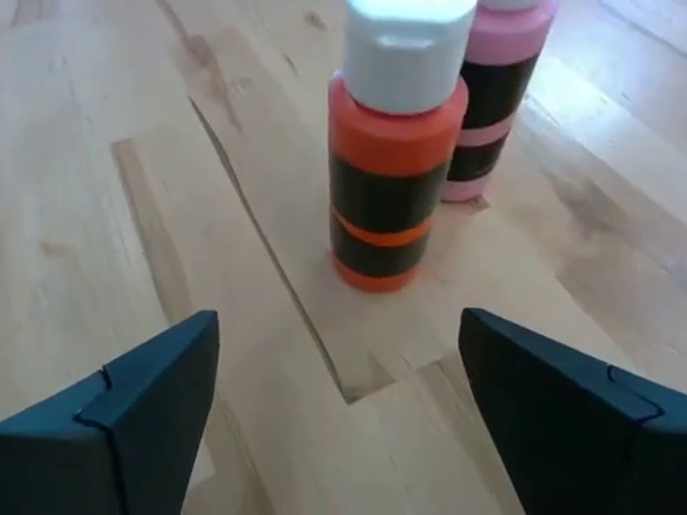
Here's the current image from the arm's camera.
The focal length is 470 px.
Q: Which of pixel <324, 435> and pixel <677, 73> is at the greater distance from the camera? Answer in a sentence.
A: Of pixel <324, 435> and pixel <677, 73>, the one sitting further away is pixel <677, 73>.
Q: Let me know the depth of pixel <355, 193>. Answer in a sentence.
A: Pixel <355, 193> appears at a camera distance of 0.127 m.
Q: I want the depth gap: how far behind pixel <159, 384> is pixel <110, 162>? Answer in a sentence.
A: The camera's distance to pixel <110, 162> is greater than its distance to pixel <159, 384> by 0.131 m.
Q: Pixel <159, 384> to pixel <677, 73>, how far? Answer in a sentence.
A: The estimated distance from pixel <677, 73> to pixel <159, 384> is 0.271 m.
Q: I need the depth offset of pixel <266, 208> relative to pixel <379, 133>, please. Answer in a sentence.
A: The camera's distance to pixel <266, 208> is greater than its distance to pixel <379, 133> by 0.081 m.
